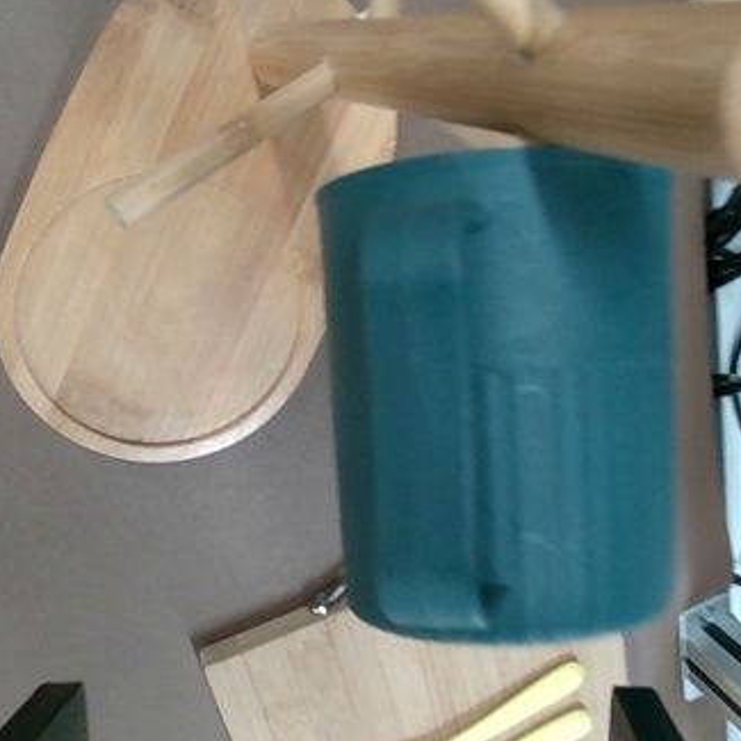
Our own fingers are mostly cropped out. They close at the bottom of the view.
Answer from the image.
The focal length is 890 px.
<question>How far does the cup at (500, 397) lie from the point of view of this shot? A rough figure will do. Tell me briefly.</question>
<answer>Looks like 17 centimetres.</answer>
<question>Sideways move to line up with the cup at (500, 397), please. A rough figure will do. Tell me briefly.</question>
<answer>Just about 3 centimetres to the right.</answer>
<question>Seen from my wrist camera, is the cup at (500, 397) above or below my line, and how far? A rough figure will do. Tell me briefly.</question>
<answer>6 centimetres up.</answer>
